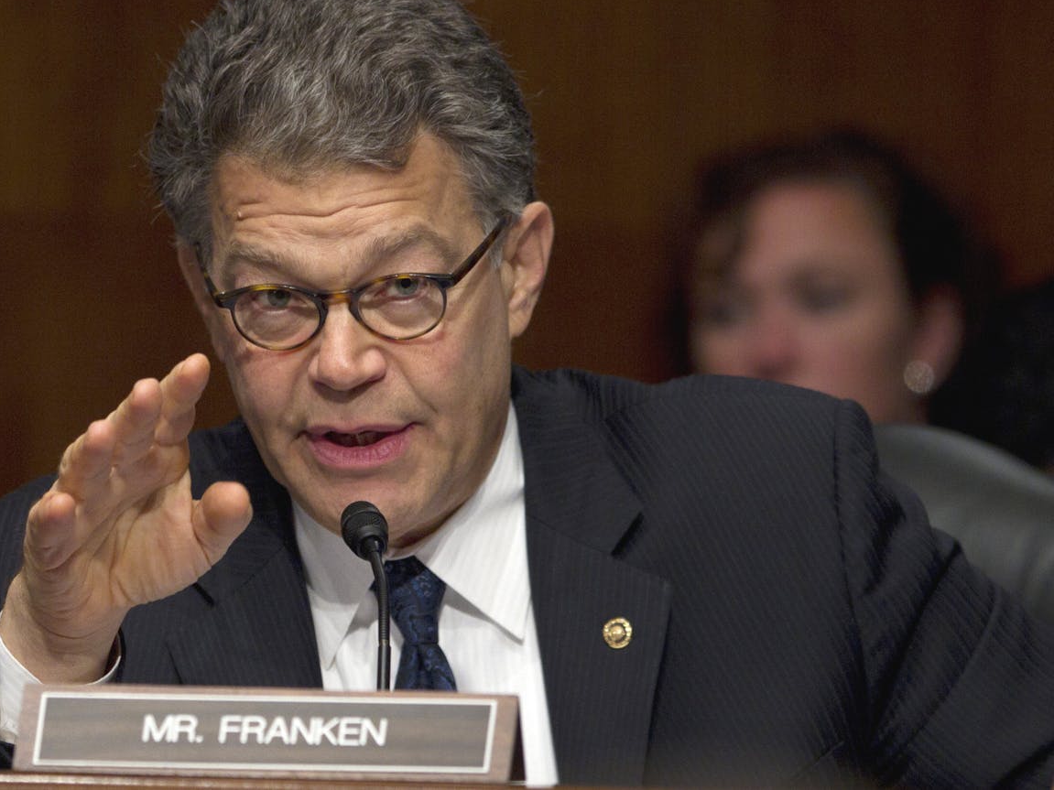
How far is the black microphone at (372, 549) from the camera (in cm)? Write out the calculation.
Opposite edges: (371, 502), (377, 689)
True size across the view ≈ 9.1 cm
Size in the image = √((377 − 371)² + (689 − 502)²) = 187 px
Focal length ≈ 8040 px
Depth = focal length × true size / size in the image = 8040 × 9.1 / 187 = 391.3 cm
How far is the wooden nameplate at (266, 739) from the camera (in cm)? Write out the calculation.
Opposite edges: (17, 726), (515, 739)
True size across the view ≈ 23.2 cm
Size in the image = √((515 − 17)² + (739 − 726)²) = 498 px
Depth = focal length × true size / size in the image = 8040 × 23.2 / 498 = 374.6 cm
